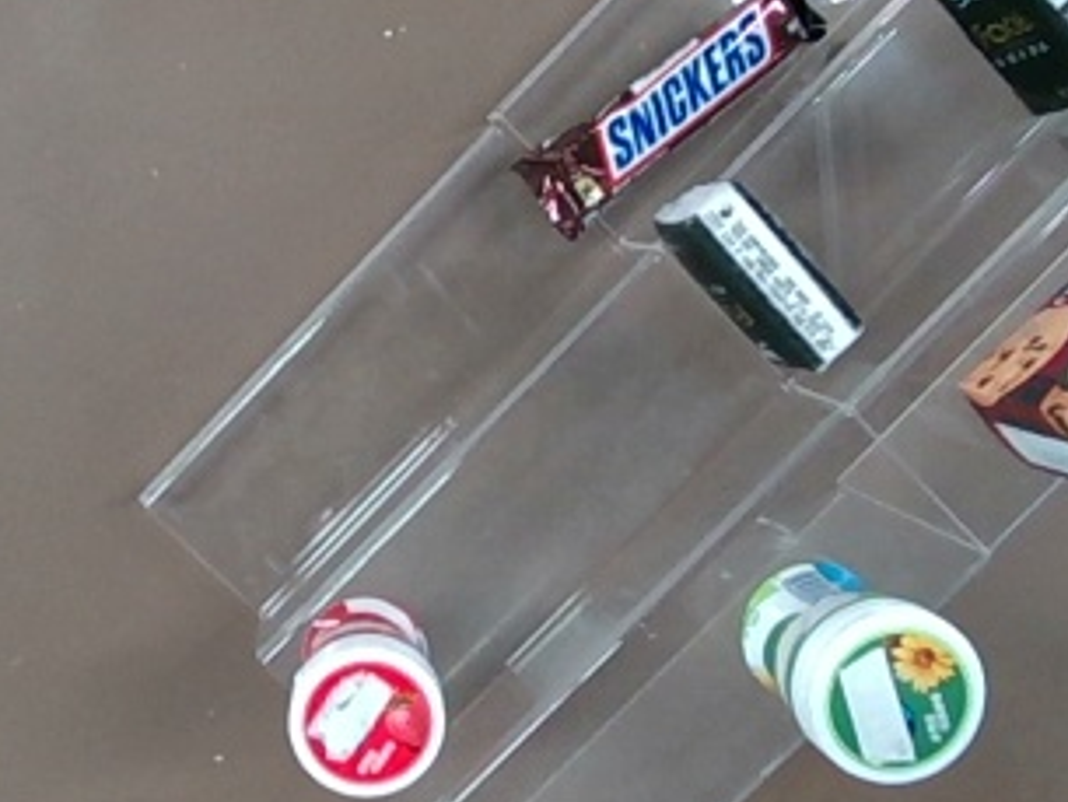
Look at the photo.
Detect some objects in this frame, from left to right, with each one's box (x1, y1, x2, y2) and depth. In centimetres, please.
white red-lidded cup: [287, 599, 445, 798], 43.1 cm
white green-lidded cup: [742, 564, 987, 784], 37.9 cm

